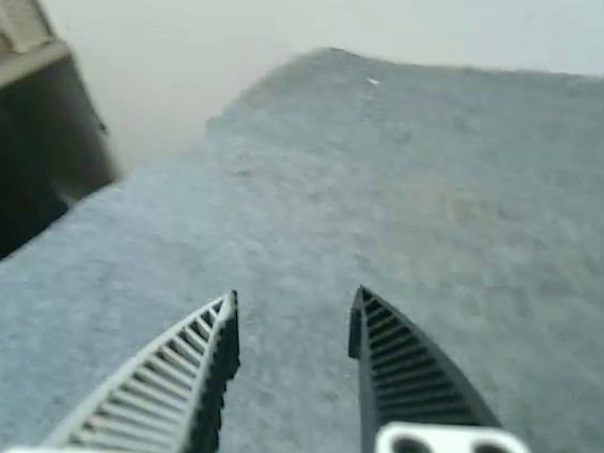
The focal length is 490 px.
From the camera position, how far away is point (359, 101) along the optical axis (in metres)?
0.40

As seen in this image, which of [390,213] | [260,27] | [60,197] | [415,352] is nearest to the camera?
[415,352]

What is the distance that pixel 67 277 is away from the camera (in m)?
0.33

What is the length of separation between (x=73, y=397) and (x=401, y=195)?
0.22 metres

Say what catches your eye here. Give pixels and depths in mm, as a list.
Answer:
- dark box (12, 142): 1016 mm

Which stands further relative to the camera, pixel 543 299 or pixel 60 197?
pixel 60 197

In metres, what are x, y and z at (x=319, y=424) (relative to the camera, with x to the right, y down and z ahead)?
(0.008, 0.088, 0.218)

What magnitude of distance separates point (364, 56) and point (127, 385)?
46.3cm

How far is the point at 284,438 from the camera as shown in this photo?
0.712 feet

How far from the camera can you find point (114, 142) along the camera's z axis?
42.53 inches

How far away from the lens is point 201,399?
0.09 meters

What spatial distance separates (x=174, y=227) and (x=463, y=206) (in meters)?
0.19

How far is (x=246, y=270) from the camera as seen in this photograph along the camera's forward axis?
0.29 metres

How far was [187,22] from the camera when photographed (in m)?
0.67

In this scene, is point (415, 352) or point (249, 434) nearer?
point (415, 352)

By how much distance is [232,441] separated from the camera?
0.22m

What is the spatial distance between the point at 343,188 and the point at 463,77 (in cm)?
15.3

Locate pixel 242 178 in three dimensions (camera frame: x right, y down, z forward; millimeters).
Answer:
(-45, -36, 359)
